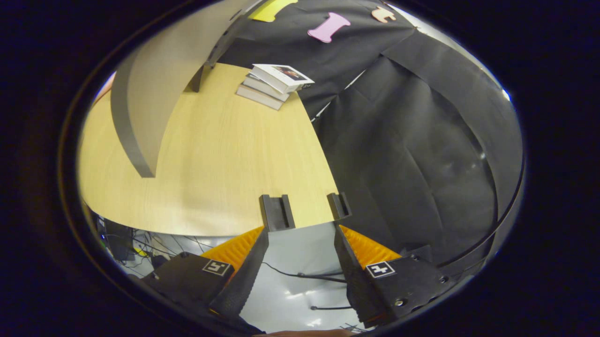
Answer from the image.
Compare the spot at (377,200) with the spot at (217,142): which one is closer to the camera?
spot at (217,142)
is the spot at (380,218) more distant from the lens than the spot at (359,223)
No.
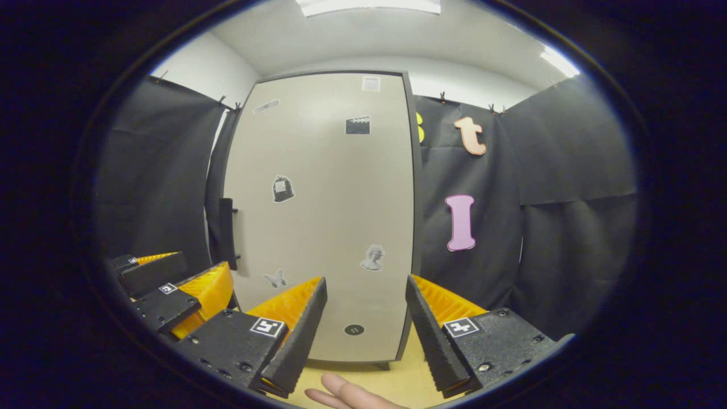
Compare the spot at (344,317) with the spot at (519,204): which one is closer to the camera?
spot at (344,317)
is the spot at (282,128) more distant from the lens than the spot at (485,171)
No.
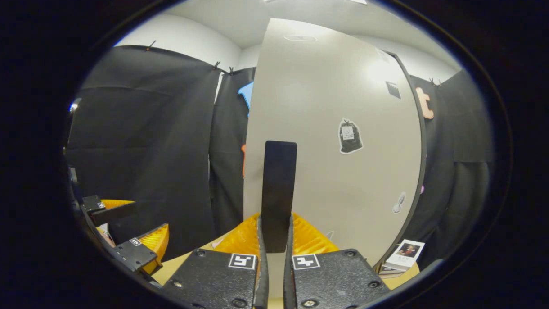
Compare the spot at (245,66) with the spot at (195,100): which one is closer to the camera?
spot at (195,100)
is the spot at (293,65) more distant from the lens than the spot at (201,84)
No.
